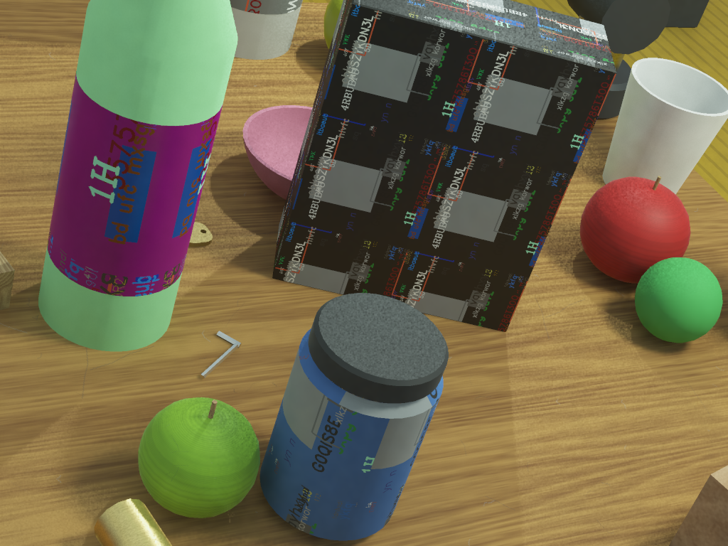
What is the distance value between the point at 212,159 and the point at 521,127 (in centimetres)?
25.1

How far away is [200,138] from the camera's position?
27.63 inches

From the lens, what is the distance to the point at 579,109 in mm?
785

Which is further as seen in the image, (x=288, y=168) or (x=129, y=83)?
(x=288, y=168)

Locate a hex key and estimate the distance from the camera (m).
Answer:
[224, 355], 0.785 m

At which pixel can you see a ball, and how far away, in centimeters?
(678, 300), 88.5 centimeters

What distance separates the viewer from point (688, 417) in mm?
861

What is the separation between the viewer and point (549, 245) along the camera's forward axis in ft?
3.211

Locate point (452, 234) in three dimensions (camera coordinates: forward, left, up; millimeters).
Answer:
(837, -54, 23)

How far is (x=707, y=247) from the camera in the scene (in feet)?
3.401

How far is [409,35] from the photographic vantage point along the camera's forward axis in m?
0.760

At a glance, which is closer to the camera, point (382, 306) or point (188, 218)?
point (382, 306)

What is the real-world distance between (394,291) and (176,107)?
0.773ft

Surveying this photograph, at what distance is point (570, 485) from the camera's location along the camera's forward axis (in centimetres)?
78.0

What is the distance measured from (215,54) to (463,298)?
265 mm

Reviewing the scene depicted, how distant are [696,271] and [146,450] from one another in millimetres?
403

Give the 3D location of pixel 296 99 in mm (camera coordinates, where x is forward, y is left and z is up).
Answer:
(1047, 52, 132)

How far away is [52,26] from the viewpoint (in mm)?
1036

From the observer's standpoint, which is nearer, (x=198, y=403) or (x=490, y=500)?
(x=198, y=403)
